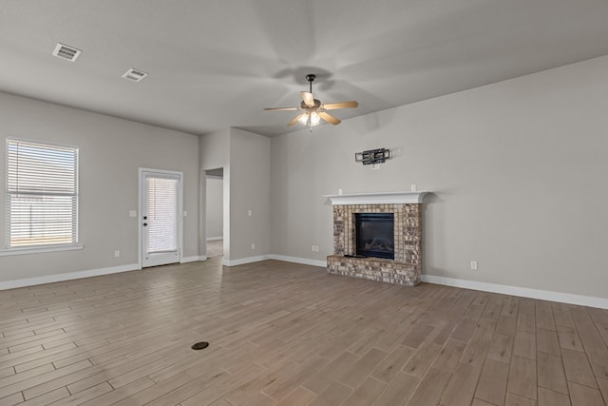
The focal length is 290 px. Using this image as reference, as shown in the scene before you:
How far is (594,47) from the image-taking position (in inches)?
132

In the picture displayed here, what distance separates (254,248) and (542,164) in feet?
18.3

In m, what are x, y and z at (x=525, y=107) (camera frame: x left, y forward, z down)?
(-3.10, 4.04, -1.33)

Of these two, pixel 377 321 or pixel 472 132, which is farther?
pixel 472 132

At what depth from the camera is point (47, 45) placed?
10.5ft

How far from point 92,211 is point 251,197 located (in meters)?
3.09

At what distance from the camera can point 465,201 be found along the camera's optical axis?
4516 millimetres

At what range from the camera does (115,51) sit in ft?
11.0

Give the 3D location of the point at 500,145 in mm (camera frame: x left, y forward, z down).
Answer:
(-2871, 4223, -834)

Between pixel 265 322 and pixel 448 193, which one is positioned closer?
pixel 265 322

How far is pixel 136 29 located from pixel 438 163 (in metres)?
4.48

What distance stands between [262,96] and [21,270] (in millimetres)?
4825

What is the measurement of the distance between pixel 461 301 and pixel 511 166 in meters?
2.06

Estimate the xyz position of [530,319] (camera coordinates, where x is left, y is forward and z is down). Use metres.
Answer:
(-2.51, 3.19, 1.29)

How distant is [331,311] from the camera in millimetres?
3512

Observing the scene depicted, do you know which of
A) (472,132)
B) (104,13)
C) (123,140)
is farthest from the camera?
(123,140)

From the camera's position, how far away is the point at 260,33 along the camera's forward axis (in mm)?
3018

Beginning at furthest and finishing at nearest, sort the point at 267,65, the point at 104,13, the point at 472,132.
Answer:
the point at 472,132 > the point at 267,65 > the point at 104,13

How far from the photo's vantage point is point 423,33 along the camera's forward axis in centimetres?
304

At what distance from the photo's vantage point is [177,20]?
9.19 ft

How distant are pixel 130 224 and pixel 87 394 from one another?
460 cm

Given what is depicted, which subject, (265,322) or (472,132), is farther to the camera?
(472,132)

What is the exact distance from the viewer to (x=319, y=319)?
325 centimetres
